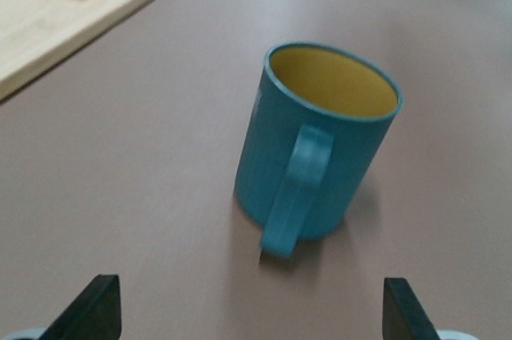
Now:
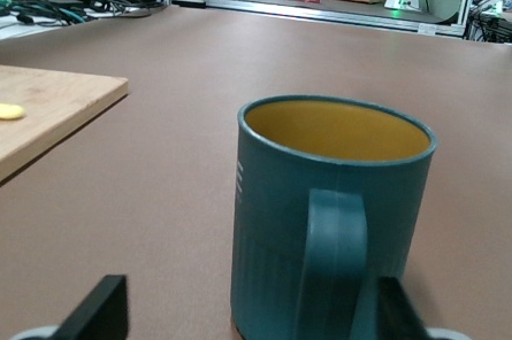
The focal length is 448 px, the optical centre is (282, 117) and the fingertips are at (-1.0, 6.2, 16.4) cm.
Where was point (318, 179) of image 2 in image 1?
[307, 119]
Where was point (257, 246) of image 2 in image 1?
[260, 150]
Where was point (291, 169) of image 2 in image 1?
[291, 108]
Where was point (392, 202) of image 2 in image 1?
[354, 144]
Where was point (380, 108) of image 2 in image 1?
[374, 67]
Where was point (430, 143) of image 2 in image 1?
[397, 106]
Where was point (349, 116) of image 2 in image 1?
[347, 69]
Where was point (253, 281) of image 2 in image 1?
[254, 170]
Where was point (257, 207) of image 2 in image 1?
[264, 126]
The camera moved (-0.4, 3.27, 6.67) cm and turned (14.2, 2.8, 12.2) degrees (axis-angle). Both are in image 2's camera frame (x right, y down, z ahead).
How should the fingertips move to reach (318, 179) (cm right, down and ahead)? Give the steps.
Match in image 1: (307, 119)
Lens distortion: small
Without the rotation = (307, 119) rotated by (-14.2, -2.8, -12.2) degrees = (297, 228)
Disparity in y = 228 - 179 = 49 px
Pixels from centre = 228 - 117 = 111 px
Depth = (focal length · move down - pixels from centre · move ahead) / disparity = (448 · 3.27 - 111 · 6.67) / 49 = (1464.96 - 740.37) / 49 = 724.59 / 49 = 14.8 cm
Right of the camera = (x - centre x) · depth / focal length = (318 - 282) · 14.8 / 448 = 1.2 cm
Down from the camera = (y - centre y) · depth / focal length = (179 - 117) · 14.8 / 448 = 2.0 cm
From the fingertips = (right, down, depth) - fingertips = (1.2, 2.0, 14.8) - (-1.0, 6.2, 16.4) = (2.2, -4.2, -1.6) cm
Between the fingers? no
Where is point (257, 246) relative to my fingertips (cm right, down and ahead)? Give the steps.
Match in image 1: (260, 150)
Lens distortion: small
Without the rotation = (260, 150) rotated by (-14.2, -2.8, -12.2) degrees = (256, 272)
Disparity in y = 272 - 246 = 26 px
Pixels from centre = 272 - 117 = 155 px
Depth = (focal length · move down - pixels from centre · move ahead) / disparity = (448 · 3.27 - 155 · 6.67) / 26 = (1464.96 - 1033.85) / 26 = 431.11 / 26 = 16.6 cm
Right of the camera = (x - centre x) · depth / focal length = (257 - 282) · 16.6 / 448 = -0.9 cm
Down from the camera = (y - centre y) · depth / focal length = (246 - 117) · 16.6 / 448 = 4.8 cm
From the fingertips = (right, down, depth) - fingertips = (-0.9, 4.8, 16.6) - (-1.0, 6.2, 16.4) = (0.1, -1.4, 0.2) cm
Between the fingers? maybe
